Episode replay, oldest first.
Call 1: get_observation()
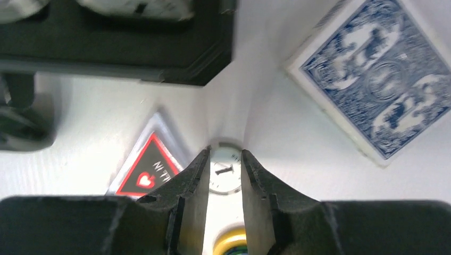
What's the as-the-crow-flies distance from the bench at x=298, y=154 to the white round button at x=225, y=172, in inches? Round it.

2

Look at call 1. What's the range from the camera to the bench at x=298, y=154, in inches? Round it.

6

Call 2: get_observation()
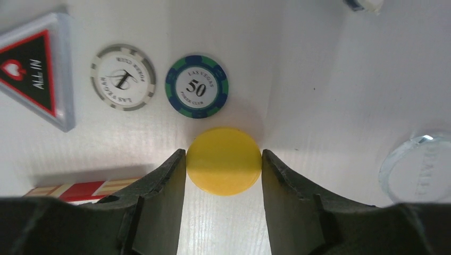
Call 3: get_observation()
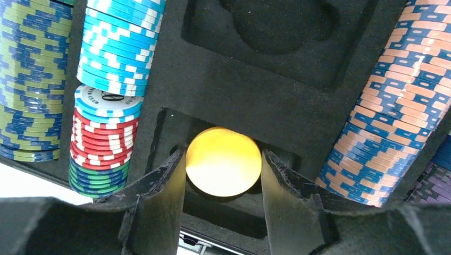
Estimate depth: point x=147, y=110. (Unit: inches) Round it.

6

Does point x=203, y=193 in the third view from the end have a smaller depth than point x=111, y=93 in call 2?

Yes

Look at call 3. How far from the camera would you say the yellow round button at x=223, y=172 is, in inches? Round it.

6

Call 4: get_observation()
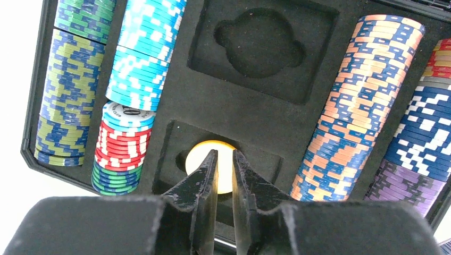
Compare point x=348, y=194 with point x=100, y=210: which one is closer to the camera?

point x=100, y=210

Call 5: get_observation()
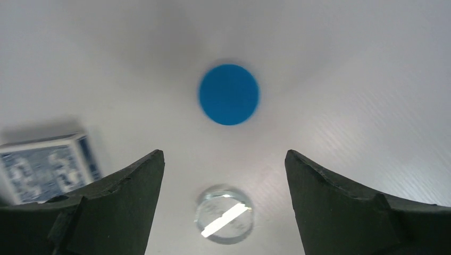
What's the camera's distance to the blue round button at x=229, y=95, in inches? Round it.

7

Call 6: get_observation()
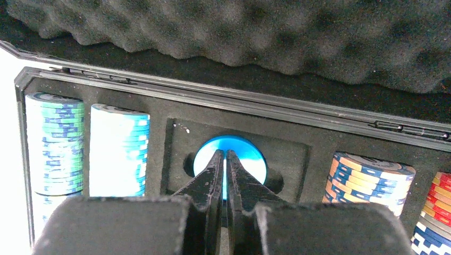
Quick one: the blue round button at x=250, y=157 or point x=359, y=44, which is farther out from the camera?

blue round button at x=250, y=157

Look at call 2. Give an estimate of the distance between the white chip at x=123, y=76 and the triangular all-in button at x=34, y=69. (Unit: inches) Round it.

2

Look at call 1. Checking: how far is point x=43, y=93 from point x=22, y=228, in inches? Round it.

6

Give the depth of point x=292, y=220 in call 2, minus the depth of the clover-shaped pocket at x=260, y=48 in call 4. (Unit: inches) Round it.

-4

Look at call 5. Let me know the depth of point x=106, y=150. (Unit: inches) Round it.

9

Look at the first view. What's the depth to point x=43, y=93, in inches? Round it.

6

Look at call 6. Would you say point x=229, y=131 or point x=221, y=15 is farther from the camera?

point x=229, y=131

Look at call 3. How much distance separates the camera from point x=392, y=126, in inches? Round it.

4

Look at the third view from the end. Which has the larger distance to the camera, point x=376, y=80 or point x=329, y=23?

point x=329, y=23

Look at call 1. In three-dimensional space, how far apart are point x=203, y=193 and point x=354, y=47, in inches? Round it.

4

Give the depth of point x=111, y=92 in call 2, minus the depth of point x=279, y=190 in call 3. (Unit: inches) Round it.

2

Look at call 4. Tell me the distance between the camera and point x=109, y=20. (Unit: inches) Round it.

7

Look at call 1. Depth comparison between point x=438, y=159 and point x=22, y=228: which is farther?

point x=438, y=159

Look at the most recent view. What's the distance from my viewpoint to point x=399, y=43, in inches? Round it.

4

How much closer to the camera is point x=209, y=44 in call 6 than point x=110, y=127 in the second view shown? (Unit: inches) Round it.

1

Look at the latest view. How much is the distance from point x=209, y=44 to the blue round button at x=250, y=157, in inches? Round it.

3

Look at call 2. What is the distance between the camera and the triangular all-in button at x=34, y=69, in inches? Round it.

5

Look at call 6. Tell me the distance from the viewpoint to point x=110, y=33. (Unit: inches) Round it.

6

